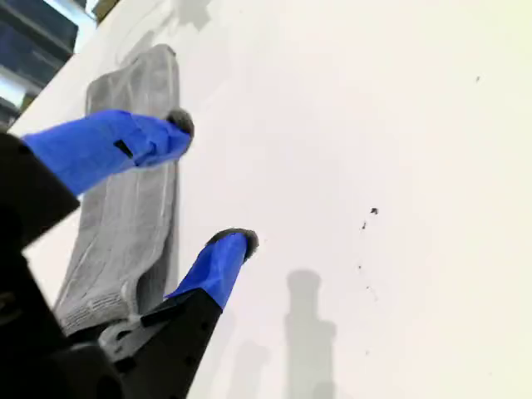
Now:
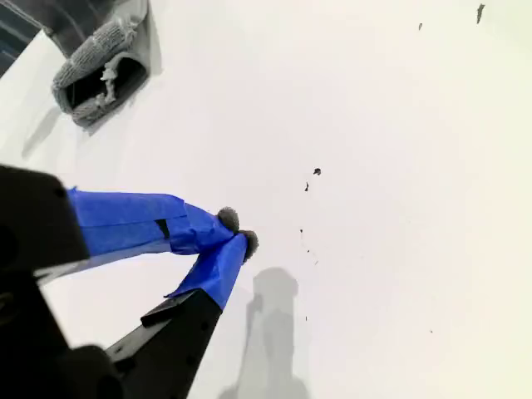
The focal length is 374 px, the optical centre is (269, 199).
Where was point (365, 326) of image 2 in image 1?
[426, 361]
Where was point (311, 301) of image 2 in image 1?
[372, 334]
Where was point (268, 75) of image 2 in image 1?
[321, 112]
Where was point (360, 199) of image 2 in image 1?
[418, 241]
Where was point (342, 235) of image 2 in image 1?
[401, 274]
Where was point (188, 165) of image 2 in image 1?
[244, 193]
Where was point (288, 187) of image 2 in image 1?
[346, 224]
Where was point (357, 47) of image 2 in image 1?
[411, 93]
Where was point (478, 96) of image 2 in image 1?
out of view
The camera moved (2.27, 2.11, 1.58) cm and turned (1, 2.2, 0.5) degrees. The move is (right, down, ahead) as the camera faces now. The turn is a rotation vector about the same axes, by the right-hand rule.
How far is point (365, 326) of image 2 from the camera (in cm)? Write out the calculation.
In image 1: (426, 361)
Lens distortion: small
With the camera's turn undone = (426, 361) rotated by (-1, -2.2, -0.5) degrees = (412, 365)
Disparity in x = 412 - 365 = 47 px
Pixels from centre = 412 - 269 = 143 px
Depth = (focal length * move right - pixels from centre * move ahead) / disparity = (374 * 2.27 - 143 * 1.58) / 47 = (848.98 - 225.94) / 47 = 623.04 / 47 = 13.3 cm
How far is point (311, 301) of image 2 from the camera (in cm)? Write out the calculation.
In image 1: (372, 334)
Lens distortion: small
With the camera's turn undone = (372, 334) rotated by (-1, -2.2, -0.5) degrees = (359, 339)
Disparity in x = 359 - 311 = 48 px
Pixels from centre = 359 - 269 = 90 px
Depth = (focal length * move right - pixels from centre * move ahead) / disparity = (374 * 2.27 - 90 * 1.58) / 48 = (848.98 - 142.2) / 48 = 706.78 / 48 = 14.7 cm
